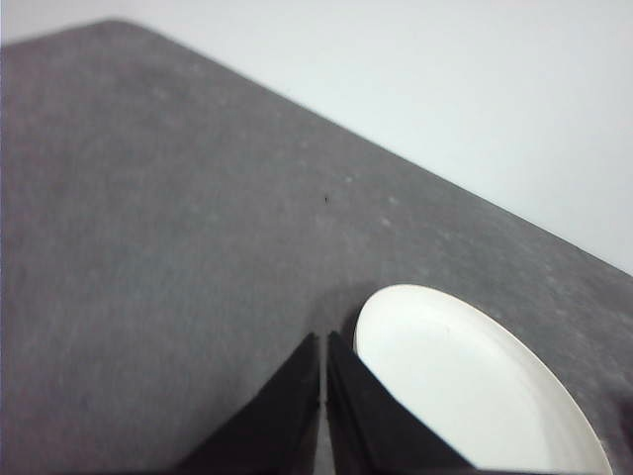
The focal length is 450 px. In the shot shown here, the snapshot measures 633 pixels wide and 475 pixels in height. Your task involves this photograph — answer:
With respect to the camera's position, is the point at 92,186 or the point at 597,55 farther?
the point at 597,55

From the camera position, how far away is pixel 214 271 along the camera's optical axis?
30.9cm

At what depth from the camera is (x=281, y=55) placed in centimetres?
67.9

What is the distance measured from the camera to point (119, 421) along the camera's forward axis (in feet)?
0.663

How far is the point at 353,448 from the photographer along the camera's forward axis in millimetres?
80

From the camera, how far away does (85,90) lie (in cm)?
41.8

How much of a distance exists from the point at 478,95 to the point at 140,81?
19.44 inches

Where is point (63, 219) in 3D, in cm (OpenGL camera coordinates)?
(-16.2, 1.2, -28.1)

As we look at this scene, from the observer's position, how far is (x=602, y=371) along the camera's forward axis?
1.593 ft

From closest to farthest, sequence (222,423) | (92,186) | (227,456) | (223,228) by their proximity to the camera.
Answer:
(227,456), (222,423), (92,186), (223,228)

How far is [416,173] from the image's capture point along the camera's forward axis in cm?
71.2

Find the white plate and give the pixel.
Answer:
(476, 395)

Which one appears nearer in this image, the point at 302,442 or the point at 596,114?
the point at 302,442

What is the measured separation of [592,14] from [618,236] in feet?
1.330

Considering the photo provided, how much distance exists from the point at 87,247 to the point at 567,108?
719 mm

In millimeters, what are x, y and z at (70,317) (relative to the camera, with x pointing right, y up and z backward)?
(-129, -40, -231)

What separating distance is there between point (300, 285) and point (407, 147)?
0.477 meters

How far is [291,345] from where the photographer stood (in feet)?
0.951
